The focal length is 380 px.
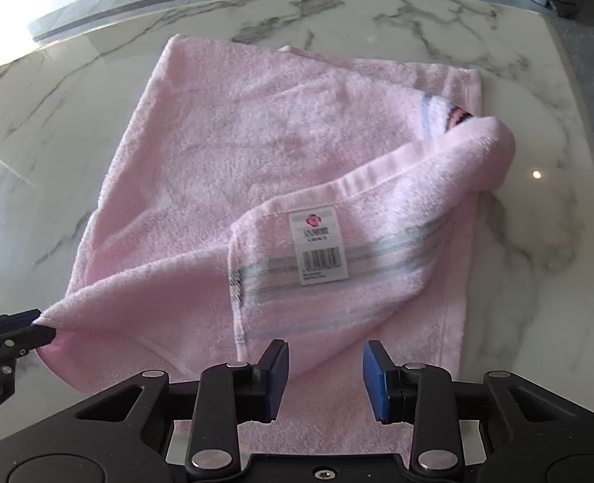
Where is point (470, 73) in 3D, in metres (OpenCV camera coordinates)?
(0.145, -0.146, 0.301)

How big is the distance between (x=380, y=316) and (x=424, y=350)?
3.5 cm

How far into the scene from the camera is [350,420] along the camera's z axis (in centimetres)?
22.7

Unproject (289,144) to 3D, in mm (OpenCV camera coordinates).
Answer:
(-7, -72, 298)

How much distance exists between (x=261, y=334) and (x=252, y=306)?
0.72 inches

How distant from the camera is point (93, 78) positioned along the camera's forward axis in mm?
394

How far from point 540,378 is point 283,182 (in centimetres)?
22.3

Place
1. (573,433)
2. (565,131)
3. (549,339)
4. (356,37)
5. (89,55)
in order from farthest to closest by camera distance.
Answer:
1. (89,55)
2. (356,37)
3. (565,131)
4. (549,339)
5. (573,433)

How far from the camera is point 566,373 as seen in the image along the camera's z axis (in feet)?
0.695

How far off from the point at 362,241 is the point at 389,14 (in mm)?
248

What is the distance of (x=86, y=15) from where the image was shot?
3.919 feet

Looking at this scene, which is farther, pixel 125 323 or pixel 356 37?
pixel 356 37

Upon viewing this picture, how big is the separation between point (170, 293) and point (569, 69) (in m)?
0.403

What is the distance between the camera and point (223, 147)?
311mm

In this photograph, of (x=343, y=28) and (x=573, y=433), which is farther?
(x=343, y=28)

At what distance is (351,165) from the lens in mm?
280

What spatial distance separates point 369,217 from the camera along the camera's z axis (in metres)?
0.248

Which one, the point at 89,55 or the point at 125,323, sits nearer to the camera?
the point at 125,323

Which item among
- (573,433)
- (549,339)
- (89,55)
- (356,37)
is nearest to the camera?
(573,433)

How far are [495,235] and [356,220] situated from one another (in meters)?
0.098

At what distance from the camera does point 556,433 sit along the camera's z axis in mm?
56

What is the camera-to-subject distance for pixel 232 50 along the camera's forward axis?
0.348 m

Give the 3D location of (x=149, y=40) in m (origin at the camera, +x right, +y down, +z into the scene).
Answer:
(-0.170, -0.227, 0.392)
